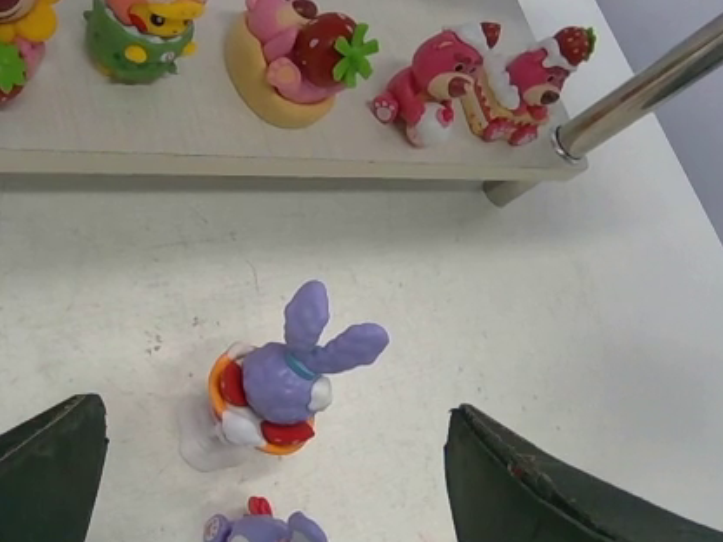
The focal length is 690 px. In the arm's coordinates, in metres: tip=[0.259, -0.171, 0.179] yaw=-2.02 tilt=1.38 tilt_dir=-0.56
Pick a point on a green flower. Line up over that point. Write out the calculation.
Green flower: pixel (355, 51)
Going straight down, the gripper lands at: (74, 533)
Gap right in the image ≈ 0.054 m
Gap up in the image ≈ 0.185 m
Image right, in the arm's axes = (cos(yaw), sin(yaw)) = (cos(-2.02), sin(-2.02)) = (-0.434, -0.901)
Image up, in the arm's axes = (-sin(yaw), cos(yaw)) = (0.901, -0.434)
Move = gap right · image right + gap up · image up = 0.054 · (-0.434, -0.901) + 0.185 · (0.901, -0.434) = (0.143, -0.129) m
New position = tip + move = (0.259, -0.171) + (0.143, -0.129) = (0.402, -0.300) m
Length of the move = √(0.143² + (-0.129)²) = 0.193 m
Lined up already (within 0.02 m)? 0.193 ≥ 0.02, so no
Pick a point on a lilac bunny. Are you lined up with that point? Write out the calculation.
Lilac bunny: pixel (285, 381)
Going straight down, the gripper lands at: (74, 533)
Gap right in the image ≈ 0.053 m
Gap up in the image ≈ 0.052 m
Image right, in the arm's axes = (cos(yaw), sin(yaw)) = (cos(-2.02), sin(-2.02)) = (-0.434, -0.901)
Image up, in the arm's axes = (-sin(yaw), cos(yaw)) = (0.901, -0.434)
Move = gap right · image right + gap up · image up = 0.053 · (-0.434, -0.901) + 0.052 · (0.901, -0.434) = (0.024, -0.070) m
New position = tip + move = (0.259, -0.171) + (0.024, -0.070) = (0.283, -0.241) m
Length of the move = √(0.024² + (-0.070)²) = 0.074 m
Lined up (within 0.02 m)? 0.074 ≥ 0.02, so no
